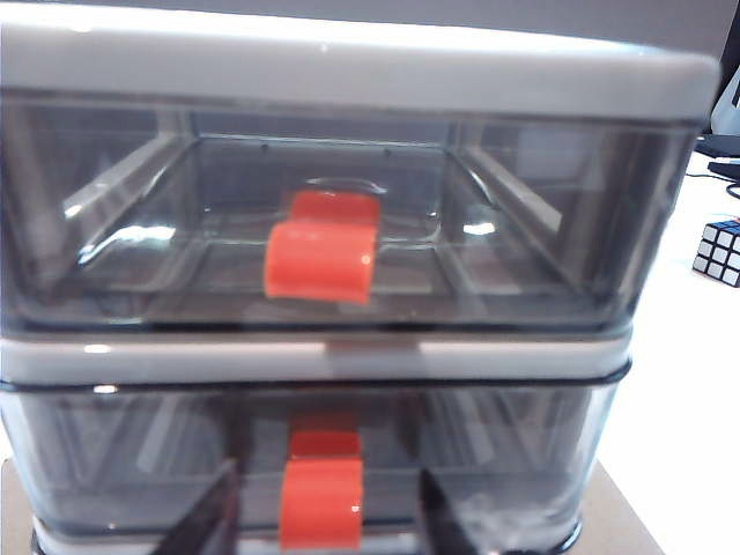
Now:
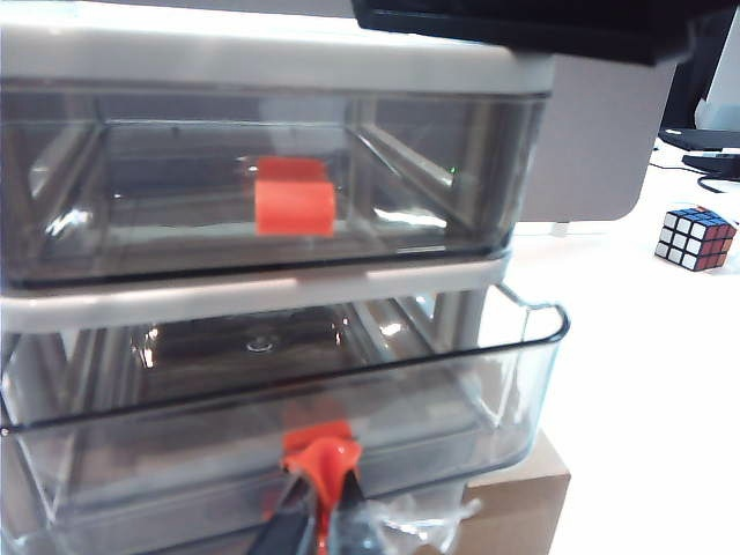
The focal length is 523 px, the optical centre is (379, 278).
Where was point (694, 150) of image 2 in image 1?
[720, 157]
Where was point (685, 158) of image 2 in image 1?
[711, 166]
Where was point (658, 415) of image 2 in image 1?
[718, 450]
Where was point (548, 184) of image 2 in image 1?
hidden
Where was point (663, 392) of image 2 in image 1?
[720, 423]
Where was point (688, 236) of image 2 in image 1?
[729, 250]
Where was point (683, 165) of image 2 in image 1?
[710, 173]
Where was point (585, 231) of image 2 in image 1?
hidden
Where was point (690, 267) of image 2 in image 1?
[732, 283]
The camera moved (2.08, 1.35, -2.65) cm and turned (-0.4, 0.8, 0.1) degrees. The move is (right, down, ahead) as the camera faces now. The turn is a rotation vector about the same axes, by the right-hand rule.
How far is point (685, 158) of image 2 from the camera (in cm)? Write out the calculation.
Match in image 1: (711, 166)
Lens distortion: small
With the camera's turn undone = (711, 166) rotated by (0.4, -0.8, -0.1) degrees = (701, 163)
Parallax in x = 701 - 685 = 16 px
Pixels from centre = 701 - 379 = 322 px
Depth = (focal length * move right - pixels from centre * move ahead) / parallax = (523 * 2.08 - 322 * (-2.65)) / 16 = (1087.84 - (-853.3)) / 16 = 1941.14 / 16 = 121.3 cm
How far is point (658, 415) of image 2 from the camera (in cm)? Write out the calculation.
Match in image 1: (718, 450)
Lens distortion: small
With the camera's turn undone = (718, 450) rotated by (0.4, -0.8, -0.1) degrees = (707, 444)
Parallax in x = 707 - 658 = 49 px
Pixels from centre = 707 - 379 = 328 px
Depth = (focal length * move right - pixels from centre * move ahead) / parallax = (523 * 2.08 - 328 * (-2.65)) / 49 = (1087.84 - (-869.2)) / 49 = 1957.04 / 49 = 39.9 cm
